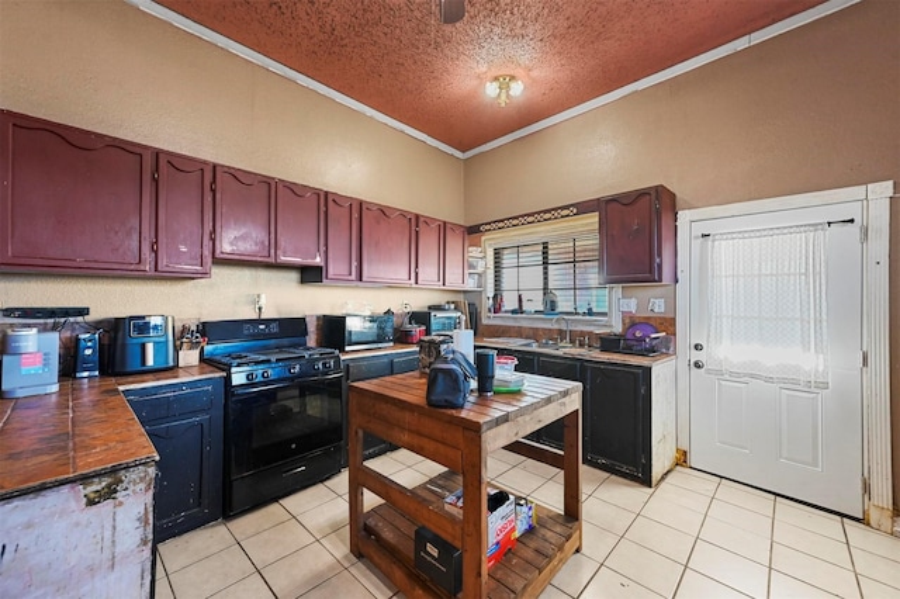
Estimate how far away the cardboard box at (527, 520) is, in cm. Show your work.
Endpoints: (520, 497), (522, 536)
Real size ≈ 21.1 cm
Apparent size = √((522 - 520)² + (536 - 497)²) = 39 px
Focal length ≈ 370 px
Depth = focal length × real size / apparent size = 370 × 21.1 / 39 = 200.2 cm
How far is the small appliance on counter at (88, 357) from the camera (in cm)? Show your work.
Endpoints: (86, 332), (86, 378)
Real size ≈ 26.9 cm
Apparent size = 378 - 332 = 46 px
Depth = focal length × real size / apparent size = 370 × 26.9 / 46 = 216.4 cm
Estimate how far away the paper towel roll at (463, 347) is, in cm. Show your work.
Endpoints: (471, 329), (472, 364)
Real size ≈ 18.2 cm
Apparent size = √((472 - 471)² + (364 - 329)²) = 35 px
Depth = focal length × real size / apparent size = 370 × 18.2 / 35 = 192.4 cm
